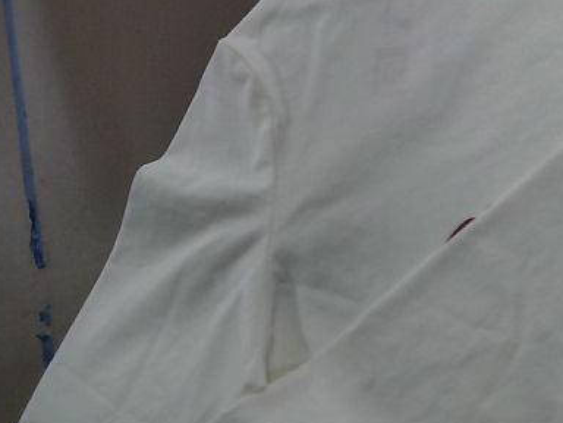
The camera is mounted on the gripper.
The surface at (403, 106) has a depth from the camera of 14.9 inches.
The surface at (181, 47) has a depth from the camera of 18.2 inches.
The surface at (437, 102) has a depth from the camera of 14.6 inches.
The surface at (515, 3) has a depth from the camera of 14.3 inches.
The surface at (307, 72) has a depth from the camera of 16.2 inches.
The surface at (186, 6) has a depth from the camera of 18.3 inches.
